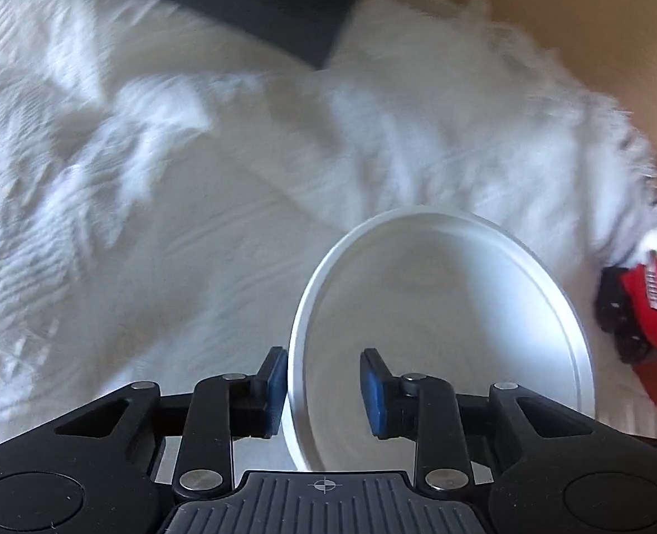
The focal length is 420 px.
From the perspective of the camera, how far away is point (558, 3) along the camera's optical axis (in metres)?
0.210

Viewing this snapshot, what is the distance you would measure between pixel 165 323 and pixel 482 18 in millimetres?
252

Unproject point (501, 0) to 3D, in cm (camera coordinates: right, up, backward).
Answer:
(11.9, 18.1, -22.6)

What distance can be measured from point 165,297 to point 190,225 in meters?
0.034

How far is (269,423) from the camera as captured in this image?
0.102m

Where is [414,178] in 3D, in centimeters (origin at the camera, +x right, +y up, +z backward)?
(5.0, 5.2, -23.8)

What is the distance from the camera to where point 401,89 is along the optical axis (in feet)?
0.754

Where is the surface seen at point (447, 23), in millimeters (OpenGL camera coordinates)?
(70, 142, -208)

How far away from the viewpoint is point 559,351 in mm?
170

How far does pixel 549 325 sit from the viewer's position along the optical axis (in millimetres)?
173

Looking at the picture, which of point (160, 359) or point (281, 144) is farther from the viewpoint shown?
point (281, 144)

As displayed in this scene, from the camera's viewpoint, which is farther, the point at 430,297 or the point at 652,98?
the point at 652,98

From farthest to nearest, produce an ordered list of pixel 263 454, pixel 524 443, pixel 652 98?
pixel 652 98 → pixel 263 454 → pixel 524 443

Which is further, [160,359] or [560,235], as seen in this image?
[560,235]

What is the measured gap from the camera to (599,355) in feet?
0.990

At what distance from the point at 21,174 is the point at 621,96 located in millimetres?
380

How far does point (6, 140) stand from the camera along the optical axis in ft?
0.467

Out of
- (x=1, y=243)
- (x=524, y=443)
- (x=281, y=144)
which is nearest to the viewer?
(x=524, y=443)

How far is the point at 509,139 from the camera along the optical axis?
25.5cm

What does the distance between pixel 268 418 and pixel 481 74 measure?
0.760 feet

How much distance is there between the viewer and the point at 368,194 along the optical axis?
0.744 feet

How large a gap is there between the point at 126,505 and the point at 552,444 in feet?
0.242

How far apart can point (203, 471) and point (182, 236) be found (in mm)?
130
